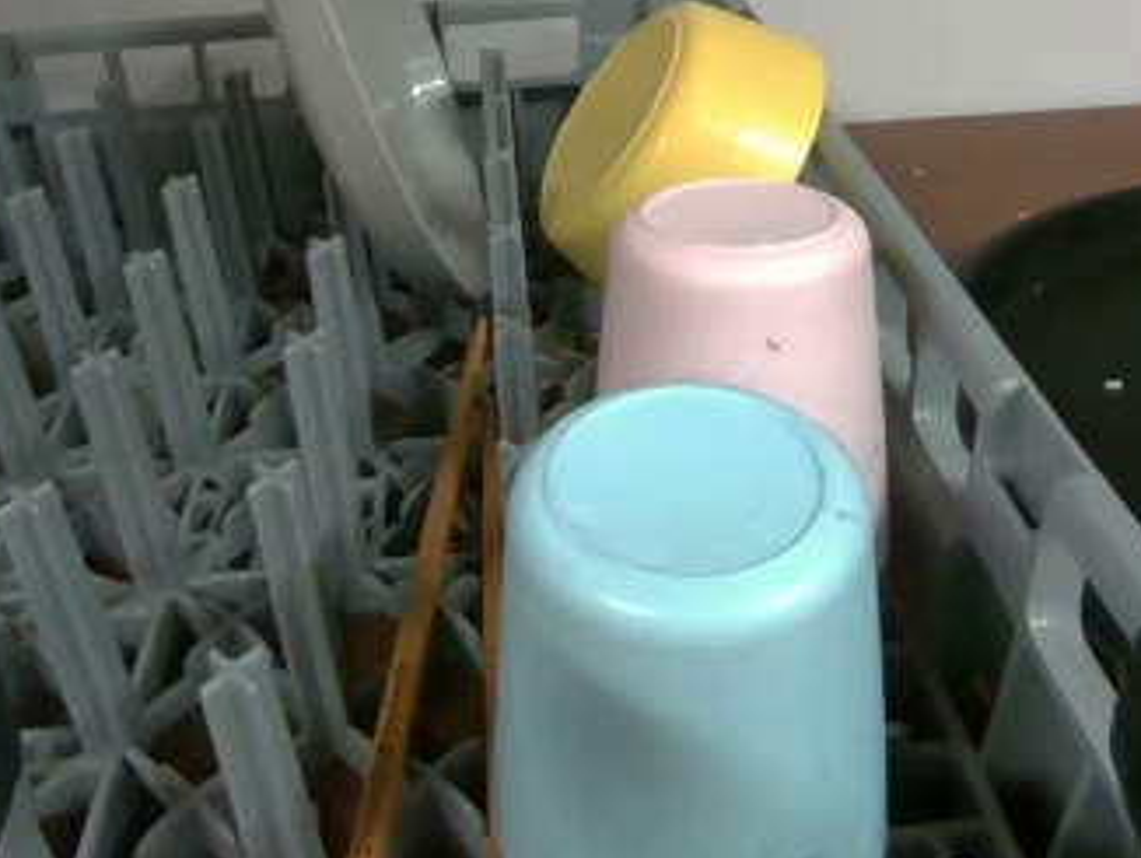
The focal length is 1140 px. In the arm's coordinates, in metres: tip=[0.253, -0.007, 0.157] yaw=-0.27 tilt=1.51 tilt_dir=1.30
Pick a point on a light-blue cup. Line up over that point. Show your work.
Light-blue cup: at (691, 800)
Going straight down, the gripper lands: below the picture
Offset right in the picture ~ 0.016 m
Offset up in the picture ~ 0.041 m
Picture right, in the arm's axes = (cos(yaw), sin(yaw)) = (cos(-0.27), sin(-0.27)) = (0.964, -0.267)
Picture up, in the arm's axes = (-sin(yaw), cos(yaw)) = (0.267, 0.964)
Move = offset right * picture right + offset up * picture up = 0.016 * (0.964, -0.267) + 0.041 * (0.267, 0.964) = (0.026, 0.035) m
Target = tip + move = (0.253, -0.007) + (0.026, 0.035) = (0.279, 0.028) m
Distance to move = sqrt(0.026**2 + 0.035**2) = 0.044 m
Lined up already (within 0.02 m)? 0.044 >= 0.02, so no
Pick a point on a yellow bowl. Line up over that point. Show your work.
Yellow bowl: at (698, 103)
Going straight down, the gripper lands: below the picture
Offset right in the picture ~ 0.038 m
Offset up in the picture ~ 0.277 m
Picture right, in the arm's axes = (cos(yaw), sin(yaw)) = (cos(-0.27), sin(-0.27)) = (0.964, -0.267)
Picture up, in the arm's axes = (-sin(yaw), cos(yaw)) = (0.267, 0.964)
Move = offset right * picture right + offset up * picture up = 0.038 * (0.964, -0.267) + 0.277 * (0.267, 0.964) = (0.111, 0.257) m
Target = tip + move = (0.253, -0.007) + (0.111, 0.257) = (0.364, 0.250) m
Distance to move = sqrt(0.111**2 + 0.257**2) = 0.280 m
Lined up already (within 0.02 m)? 0.280 >= 0.02, so no
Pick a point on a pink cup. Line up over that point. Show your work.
Pink cup: at (736, 295)
Going straight down, the gripper lands: below the picture
Offset right in the picture ~ 0.032 m
Offset up in the picture ~ 0.134 m
Picture right, in the arm's axes = (cos(yaw), sin(yaw)) = (cos(-0.27), sin(-0.27)) = (0.964, -0.267)
Picture up, in the arm's axes = (-sin(yaw), cos(yaw)) = (0.267, 0.964)
Move = offset right * picture right + offset up * picture up = 0.032 * (0.964, -0.267) + 0.134 * (0.267, 0.964) = (0.067, 0.121) m
Target = tip + move = (0.253, -0.007) + (0.067, 0.121) = (0.320, 0.114) m
Distance to move = sqrt(0.067**2 + 0.121**2) = 0.138 m
Lined up already (within 0.02 m)? 0.138 >= 0.02, so no
